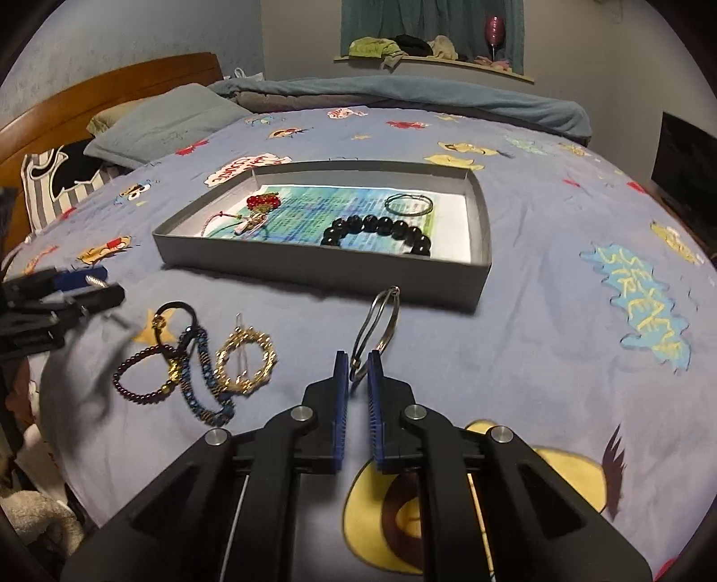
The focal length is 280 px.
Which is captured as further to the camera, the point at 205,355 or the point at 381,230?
the point at 381,230

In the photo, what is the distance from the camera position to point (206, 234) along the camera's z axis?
0.267m

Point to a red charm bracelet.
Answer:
[262,203]

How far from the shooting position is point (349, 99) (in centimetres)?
95.3

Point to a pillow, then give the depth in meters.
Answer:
[170, 121], 0.707 meters

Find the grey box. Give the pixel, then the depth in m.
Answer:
(314,264), 0.171 m

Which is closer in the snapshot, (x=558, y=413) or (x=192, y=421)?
(x=558, y=413)

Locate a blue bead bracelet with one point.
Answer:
[201,371]

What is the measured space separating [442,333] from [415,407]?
76mm

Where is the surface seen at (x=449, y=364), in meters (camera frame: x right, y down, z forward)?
(0.050, 0.037, 0.135)

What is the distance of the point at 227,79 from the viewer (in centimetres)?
103.7

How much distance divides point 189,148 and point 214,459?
877mm

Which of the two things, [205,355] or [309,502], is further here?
[205,355]

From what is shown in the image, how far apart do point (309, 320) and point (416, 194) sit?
7.97 inches

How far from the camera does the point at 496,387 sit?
0.122 metres

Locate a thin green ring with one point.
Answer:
(408, 203)

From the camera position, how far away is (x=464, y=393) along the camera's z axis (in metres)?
0.123

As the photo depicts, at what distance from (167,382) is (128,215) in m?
0.418

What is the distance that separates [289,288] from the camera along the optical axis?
0.187 meters

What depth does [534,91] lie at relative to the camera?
4.514ft

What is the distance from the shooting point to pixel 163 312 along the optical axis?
0.601 ft

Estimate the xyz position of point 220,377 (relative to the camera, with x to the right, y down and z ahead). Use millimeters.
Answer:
(-77, 48, 139)

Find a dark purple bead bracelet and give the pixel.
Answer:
(139,371)
